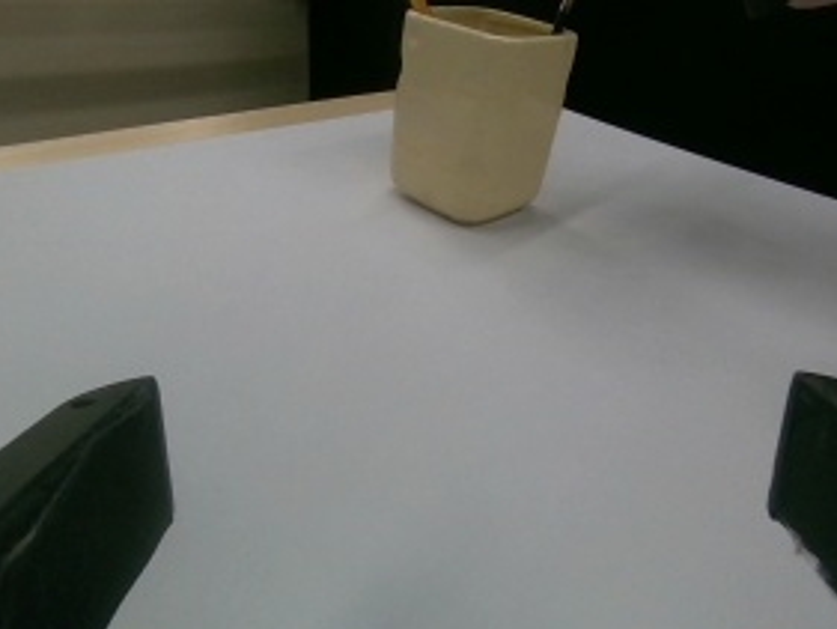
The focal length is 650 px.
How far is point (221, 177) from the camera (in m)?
0.417
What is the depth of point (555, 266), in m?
0.375
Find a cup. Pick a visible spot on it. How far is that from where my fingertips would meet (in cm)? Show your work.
Where the fingertips would meet: at (460, 400), depth ≈ 11.4 cm
Cup: at (487, 64), depth ≈ 34.4 cm
Ahead = object depth − fingertip depth = 34.4 − 11.4 = 23.0 cm
Right of the fingertips ≈ 3.4 cm
Down from the fingertips ≈ -16.4 cm
Straight-line distance = √(ahead² + right² + down²) = √(23.0² + 3.4² + (-16.4)²) = 28.5 cm
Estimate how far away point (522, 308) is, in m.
0.331
